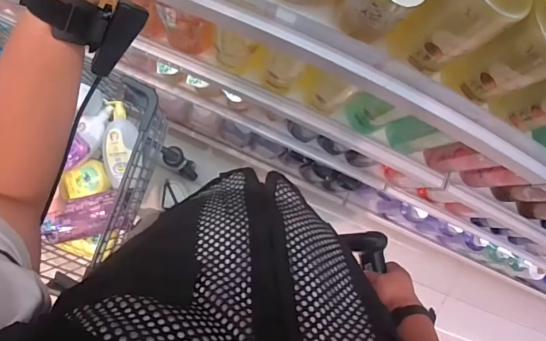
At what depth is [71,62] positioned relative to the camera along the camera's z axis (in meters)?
0.322

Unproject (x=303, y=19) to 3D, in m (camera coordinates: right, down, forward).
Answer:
(0.033, -0.142, 0.399)

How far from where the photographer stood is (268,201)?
417mm

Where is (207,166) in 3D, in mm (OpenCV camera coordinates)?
(-201, -12, 1329)

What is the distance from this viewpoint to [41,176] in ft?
1.056

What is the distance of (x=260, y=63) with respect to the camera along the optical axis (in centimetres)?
62.8

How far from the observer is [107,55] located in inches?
13.66

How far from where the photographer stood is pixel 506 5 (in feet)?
0.893

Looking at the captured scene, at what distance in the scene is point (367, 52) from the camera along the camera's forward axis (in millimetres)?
411

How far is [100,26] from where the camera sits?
0.328m

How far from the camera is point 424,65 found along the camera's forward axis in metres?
0.382
